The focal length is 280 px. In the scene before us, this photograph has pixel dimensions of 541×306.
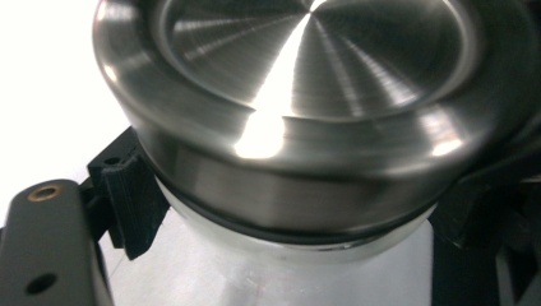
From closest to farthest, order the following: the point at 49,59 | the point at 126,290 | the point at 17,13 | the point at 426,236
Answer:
1. the point at 126,290
2. the point at 426,236
3. the point at 49,59
4. the point at 17,13

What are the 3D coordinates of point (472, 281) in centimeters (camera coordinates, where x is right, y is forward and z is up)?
(14.0, 19.1, -8.9)

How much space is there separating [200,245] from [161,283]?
0.109 feet

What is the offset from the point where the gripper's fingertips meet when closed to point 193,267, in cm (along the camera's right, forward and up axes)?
(-5.6, 7.6, -8.1)

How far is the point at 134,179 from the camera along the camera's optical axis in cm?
7.6

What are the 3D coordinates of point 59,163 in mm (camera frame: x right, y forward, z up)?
(-166, 216, -8)

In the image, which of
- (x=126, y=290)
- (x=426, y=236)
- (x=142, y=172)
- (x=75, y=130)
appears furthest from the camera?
(x=75, y=130)

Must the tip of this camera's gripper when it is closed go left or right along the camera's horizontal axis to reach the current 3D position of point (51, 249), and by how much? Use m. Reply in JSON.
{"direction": "left", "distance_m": 0.048}

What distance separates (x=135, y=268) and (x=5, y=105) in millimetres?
195

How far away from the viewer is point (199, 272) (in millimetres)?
183

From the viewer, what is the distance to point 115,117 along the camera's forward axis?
24.3 cm

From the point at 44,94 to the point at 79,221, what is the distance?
0.856 feet

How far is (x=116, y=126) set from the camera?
0.782 feet

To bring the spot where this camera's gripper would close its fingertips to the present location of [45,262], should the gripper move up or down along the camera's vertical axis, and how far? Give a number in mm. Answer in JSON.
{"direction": "down", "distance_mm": 25}

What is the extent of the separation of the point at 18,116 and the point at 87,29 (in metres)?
0.128

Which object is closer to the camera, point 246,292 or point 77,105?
point 246,292

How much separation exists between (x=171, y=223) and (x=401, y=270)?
0.545 ft

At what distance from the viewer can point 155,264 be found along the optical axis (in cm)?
18.3

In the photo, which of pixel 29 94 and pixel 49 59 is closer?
pixel 29 94

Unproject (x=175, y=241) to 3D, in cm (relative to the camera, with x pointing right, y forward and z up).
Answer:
(-6.6, 19.2, -6.1)

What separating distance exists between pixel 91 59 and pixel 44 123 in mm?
85

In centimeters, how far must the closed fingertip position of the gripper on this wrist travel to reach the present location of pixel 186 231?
12.5

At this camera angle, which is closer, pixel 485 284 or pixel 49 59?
pixel 485 284

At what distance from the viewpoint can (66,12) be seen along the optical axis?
1.048 feet

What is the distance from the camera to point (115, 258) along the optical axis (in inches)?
7.22

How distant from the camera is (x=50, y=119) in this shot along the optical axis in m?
0.237

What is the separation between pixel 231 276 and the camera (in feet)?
0.600
